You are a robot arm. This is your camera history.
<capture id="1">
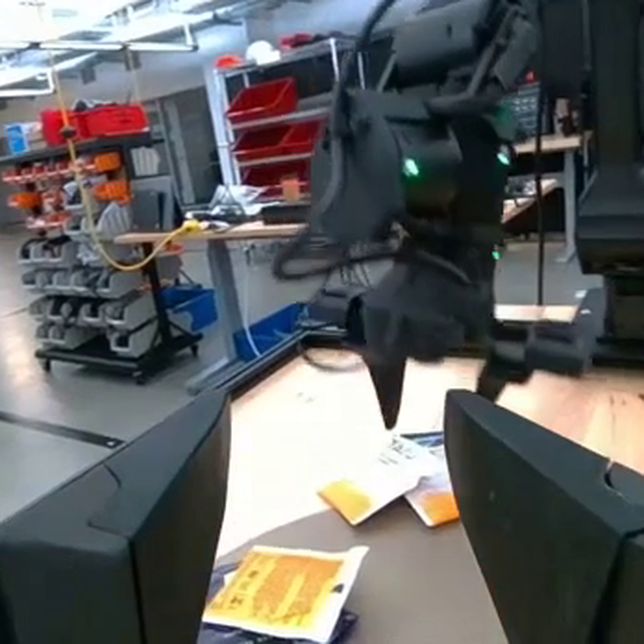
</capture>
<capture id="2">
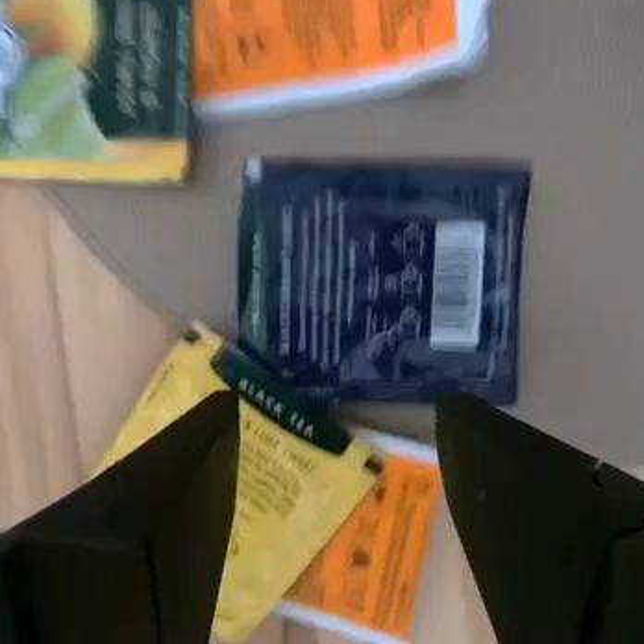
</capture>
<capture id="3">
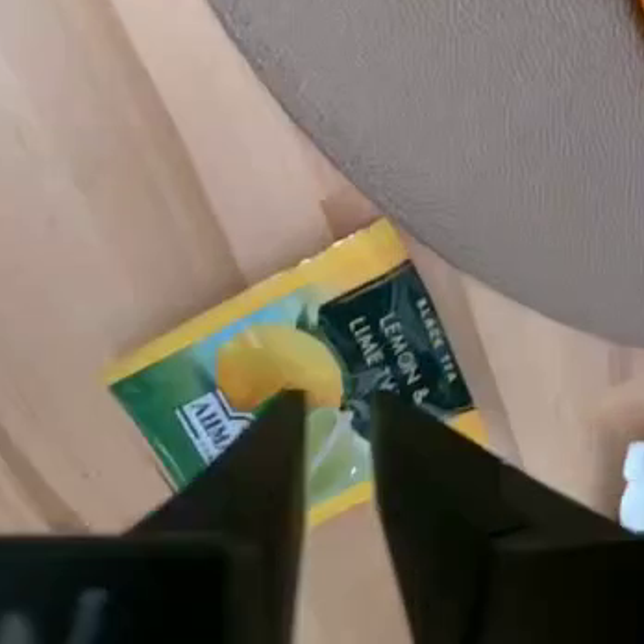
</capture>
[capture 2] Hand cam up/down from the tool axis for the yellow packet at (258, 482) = Down
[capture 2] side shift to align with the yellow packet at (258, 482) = Left by 0.018 m
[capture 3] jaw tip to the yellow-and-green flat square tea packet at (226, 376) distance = 0.039 m
